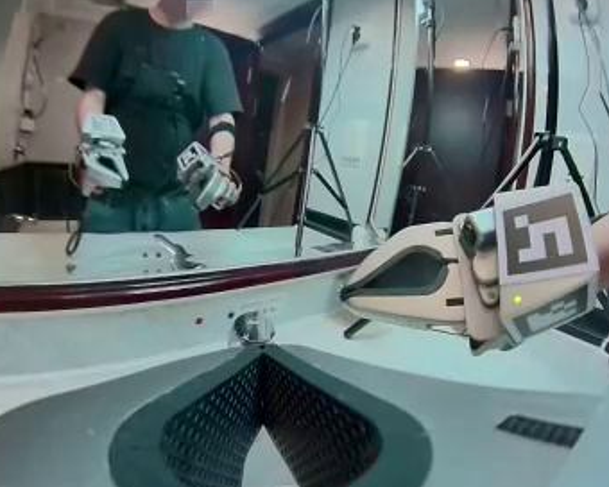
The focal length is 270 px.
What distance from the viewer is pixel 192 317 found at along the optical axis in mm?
364

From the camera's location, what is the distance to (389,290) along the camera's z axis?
0.750 ft

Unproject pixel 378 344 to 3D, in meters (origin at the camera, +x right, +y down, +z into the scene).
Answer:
(0.140, 0.189, 0.499)

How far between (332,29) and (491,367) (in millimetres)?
1302

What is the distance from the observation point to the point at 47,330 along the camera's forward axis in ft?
0.759

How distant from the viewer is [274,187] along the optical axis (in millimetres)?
919

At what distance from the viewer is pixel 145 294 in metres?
0.302

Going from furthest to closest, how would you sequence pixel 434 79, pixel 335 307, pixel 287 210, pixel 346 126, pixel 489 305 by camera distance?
pixel 287 210 → pixel 346 126 → pixel 434 79 → pixel 335 307 → pixel 489 305

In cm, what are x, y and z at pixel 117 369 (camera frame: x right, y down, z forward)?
(-24.4, 18.0, 30.0)

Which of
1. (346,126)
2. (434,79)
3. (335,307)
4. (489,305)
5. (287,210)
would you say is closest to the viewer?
(489,305)

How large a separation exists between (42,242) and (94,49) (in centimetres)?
60.0

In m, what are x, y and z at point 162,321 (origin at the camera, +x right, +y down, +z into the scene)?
(-0.189, 0.111, 0.332)

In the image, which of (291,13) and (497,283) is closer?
(497,283)

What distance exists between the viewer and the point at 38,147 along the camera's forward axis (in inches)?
50.52

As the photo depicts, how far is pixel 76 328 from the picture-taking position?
25.5 centimetres

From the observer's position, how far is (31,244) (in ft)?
1.733

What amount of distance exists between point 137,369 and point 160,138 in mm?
693

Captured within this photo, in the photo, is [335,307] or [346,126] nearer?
[335,307]

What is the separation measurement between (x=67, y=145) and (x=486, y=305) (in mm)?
2350

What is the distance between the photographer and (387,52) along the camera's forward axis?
87.9 cm

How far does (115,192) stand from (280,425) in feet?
2.858

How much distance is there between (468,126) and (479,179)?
0.583 ft

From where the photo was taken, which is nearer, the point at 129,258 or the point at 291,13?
the point at 129,258
